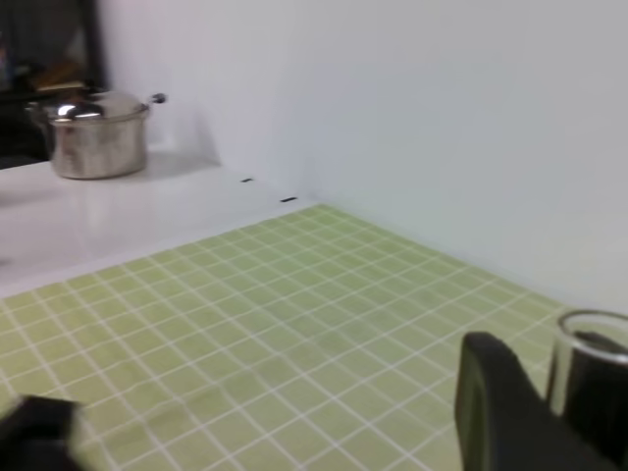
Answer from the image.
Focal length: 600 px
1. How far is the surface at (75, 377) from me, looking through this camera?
I'd estimate 60.1 cm.
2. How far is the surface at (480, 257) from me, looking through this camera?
I'd estimate 83.1 cm.
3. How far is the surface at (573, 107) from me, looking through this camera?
I'd estimate 67.1 cm.
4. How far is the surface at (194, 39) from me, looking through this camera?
I'd estimate 128.7 cm.
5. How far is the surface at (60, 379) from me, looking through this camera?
I'd estimate 59.7 cm.
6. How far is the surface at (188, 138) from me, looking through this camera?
I'd estimate 141.8 cm.
